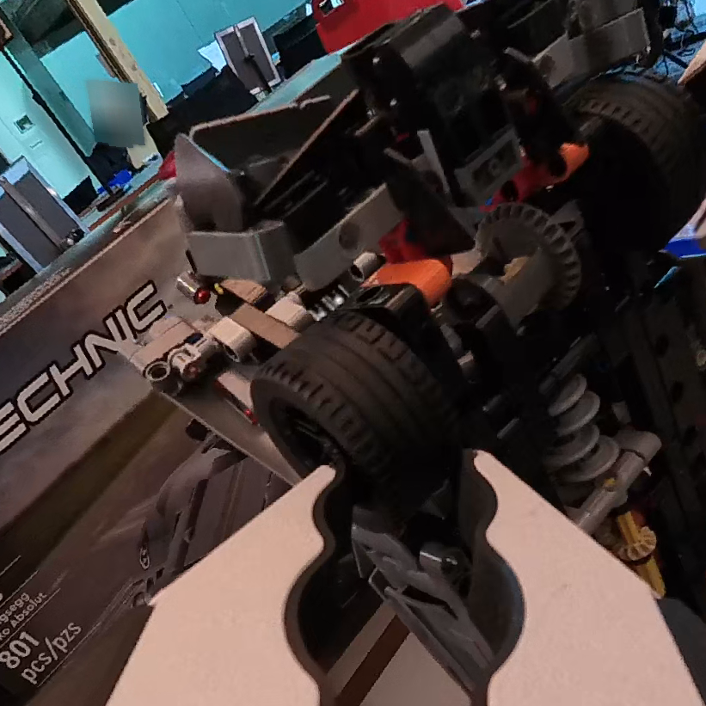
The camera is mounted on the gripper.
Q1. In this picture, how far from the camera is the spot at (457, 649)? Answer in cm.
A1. 16.7

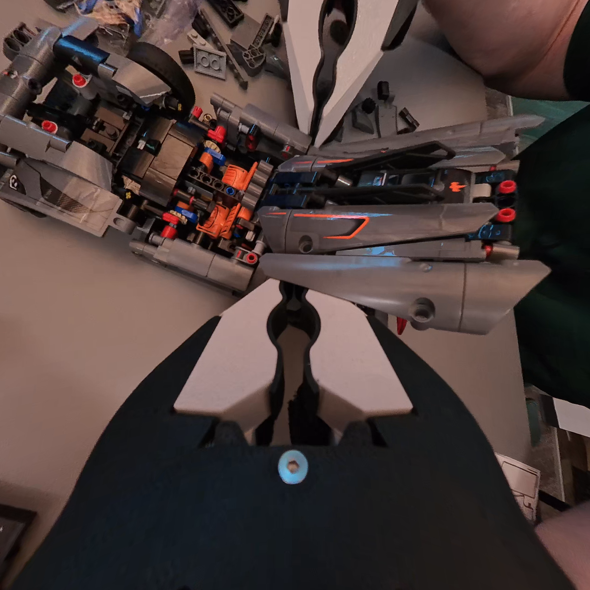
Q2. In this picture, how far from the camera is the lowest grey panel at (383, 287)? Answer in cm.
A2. 9.8

